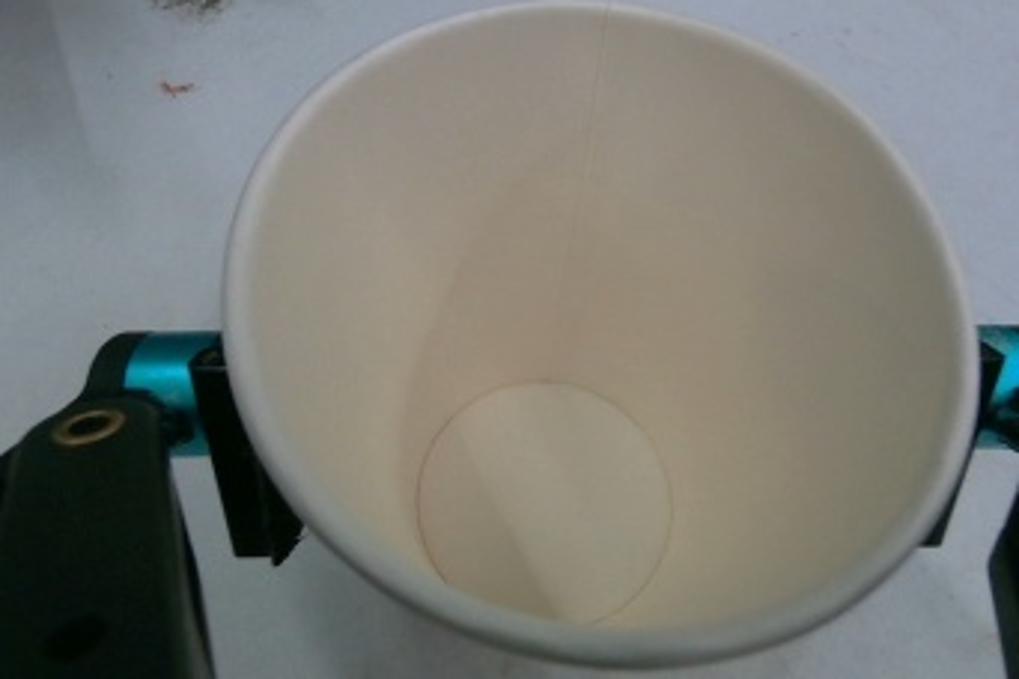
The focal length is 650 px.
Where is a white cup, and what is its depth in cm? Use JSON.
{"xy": [603, 346], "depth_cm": 12.1}
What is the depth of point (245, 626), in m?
0.125
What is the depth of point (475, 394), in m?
0.138
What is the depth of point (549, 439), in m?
0.139
